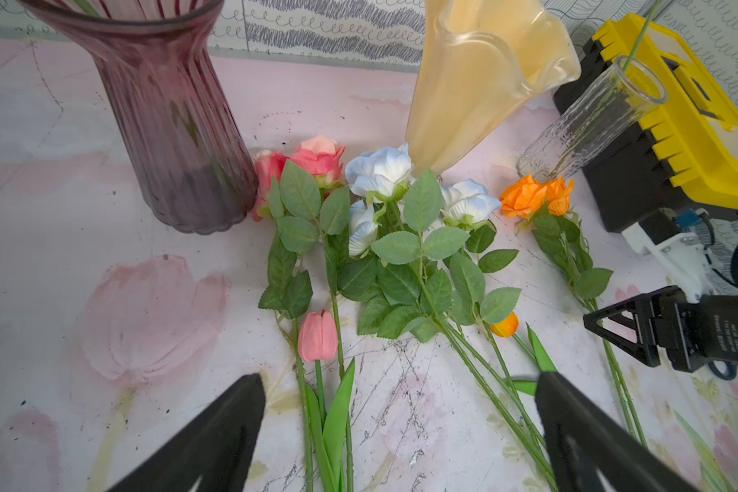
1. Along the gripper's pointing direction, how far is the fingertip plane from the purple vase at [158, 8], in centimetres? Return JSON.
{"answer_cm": 17}
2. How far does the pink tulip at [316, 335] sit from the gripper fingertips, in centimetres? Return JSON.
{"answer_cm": 20}
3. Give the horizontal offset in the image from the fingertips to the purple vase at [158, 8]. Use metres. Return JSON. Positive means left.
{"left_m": 0.16}
